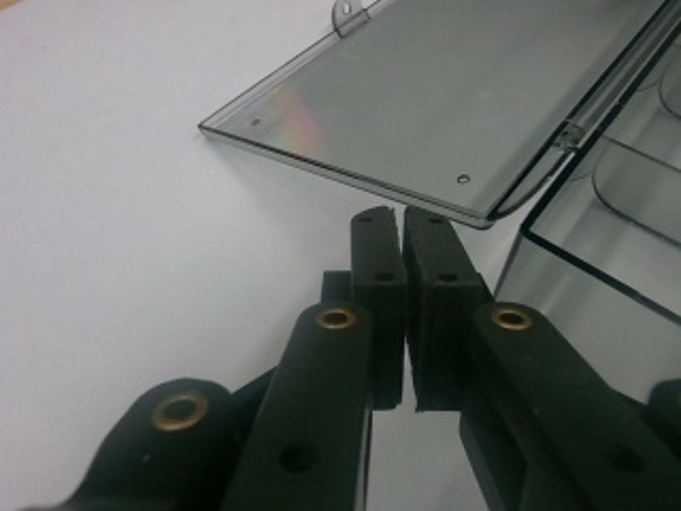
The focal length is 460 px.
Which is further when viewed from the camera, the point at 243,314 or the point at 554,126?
the point at 554,126

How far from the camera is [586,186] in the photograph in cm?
14.7

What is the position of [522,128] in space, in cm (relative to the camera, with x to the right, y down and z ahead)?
(7.0, -4.8, 17.2)

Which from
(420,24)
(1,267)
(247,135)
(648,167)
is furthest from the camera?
(420,24)

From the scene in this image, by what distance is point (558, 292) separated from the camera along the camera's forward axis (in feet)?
0.319

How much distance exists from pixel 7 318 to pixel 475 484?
0.141 meters

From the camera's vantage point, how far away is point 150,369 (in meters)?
0.131

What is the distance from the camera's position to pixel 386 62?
7.89 inches

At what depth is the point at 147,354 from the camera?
0.438ft

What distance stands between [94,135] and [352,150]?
102 millimetres

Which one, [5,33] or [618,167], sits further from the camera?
[5,33]

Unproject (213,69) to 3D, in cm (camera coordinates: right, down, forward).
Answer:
(-5.5, -8.1, 20.5)

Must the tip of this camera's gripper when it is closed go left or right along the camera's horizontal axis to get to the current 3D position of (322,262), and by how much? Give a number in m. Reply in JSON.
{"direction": "left", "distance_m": 0.022}

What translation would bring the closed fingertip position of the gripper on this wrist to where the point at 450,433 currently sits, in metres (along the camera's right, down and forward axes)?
(0.012, 0.043, 0.005)

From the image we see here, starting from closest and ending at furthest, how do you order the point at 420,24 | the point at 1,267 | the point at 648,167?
the point at 648,167, the point at 1,267, the point at 420,24

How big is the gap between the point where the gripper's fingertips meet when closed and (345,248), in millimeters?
41

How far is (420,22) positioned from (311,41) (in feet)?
0.172

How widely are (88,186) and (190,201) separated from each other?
1.56 inches

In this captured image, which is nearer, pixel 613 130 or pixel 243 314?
pixel 243 314

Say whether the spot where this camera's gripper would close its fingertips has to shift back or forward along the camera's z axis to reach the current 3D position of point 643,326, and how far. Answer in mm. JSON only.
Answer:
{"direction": "back", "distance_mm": 24}

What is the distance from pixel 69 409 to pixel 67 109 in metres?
0.129

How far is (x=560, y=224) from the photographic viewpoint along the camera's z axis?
14.5 centimetres

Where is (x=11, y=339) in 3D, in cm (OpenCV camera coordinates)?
(-9.5, 2.4, 13.9)

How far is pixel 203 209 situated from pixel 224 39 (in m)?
0.101

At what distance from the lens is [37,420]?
0.125 metres

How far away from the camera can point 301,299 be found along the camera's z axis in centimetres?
14.0

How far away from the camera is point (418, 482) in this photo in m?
0.111
